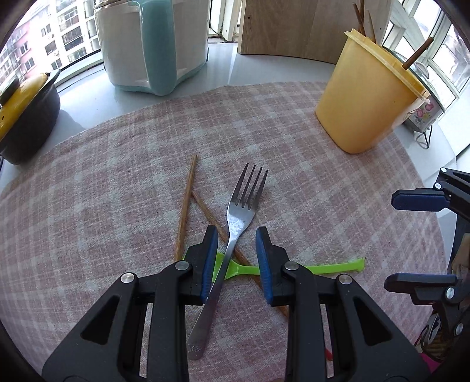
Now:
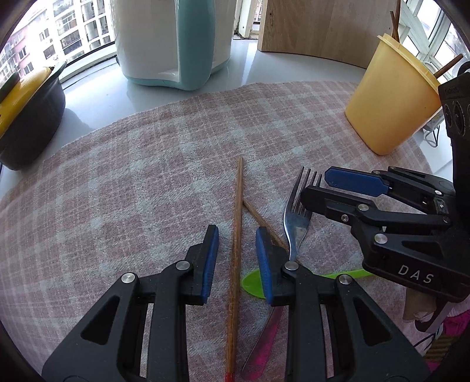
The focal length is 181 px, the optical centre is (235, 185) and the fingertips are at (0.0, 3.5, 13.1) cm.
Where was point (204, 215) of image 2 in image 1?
[158, 204]
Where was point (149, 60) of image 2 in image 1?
[129, 68]
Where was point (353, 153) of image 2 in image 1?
[317, 151]
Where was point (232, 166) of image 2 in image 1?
[187, 163]
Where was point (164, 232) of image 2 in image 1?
[126, 216]
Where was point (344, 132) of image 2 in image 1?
[310, 130]
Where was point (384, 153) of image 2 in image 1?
[356, 152]
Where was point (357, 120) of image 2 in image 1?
[326, 118]
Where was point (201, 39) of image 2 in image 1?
[163, 51]
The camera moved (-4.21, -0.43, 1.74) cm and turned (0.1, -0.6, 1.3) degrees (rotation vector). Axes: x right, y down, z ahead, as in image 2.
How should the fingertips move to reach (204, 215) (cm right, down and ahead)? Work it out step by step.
Same point in image 1: (158, 204)
Lens distortion: too large to triangulate
Depth by eye ≈ 13.1 cm
Right of the camera = (x − centre x) × depth / focal length = (204 − 235) × 13.1 / 181 = -2.2 cm
Down from the camera = (y − centre y) × depth / focal length = (215 − 185) × 13.1 / 181 = 2.2 cm
Offset = (right, down, depth) − fingertips = (-2.2, 2.2, 13.1) − (0.0, 3.5, 13.1) = (-2.2, -1.3, 0.0) cm
Between the fingers? maybe
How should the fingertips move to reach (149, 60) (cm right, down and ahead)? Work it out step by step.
Same point in image 1: (129, 68)
Lens distortion: too large to triangulate
Depth by eye ≈ 15.1 cm
Right of the camera ≈ -9.7 cm
Down from the camera ≈ -14.1 cm
Offset = (right, down, depth) − fingertips = (-9.7, -14.1, 15.1) − (0.0, 3.5, 13.1) = (-9.7, -17.6, 2.0) cm
Between the fingers? no
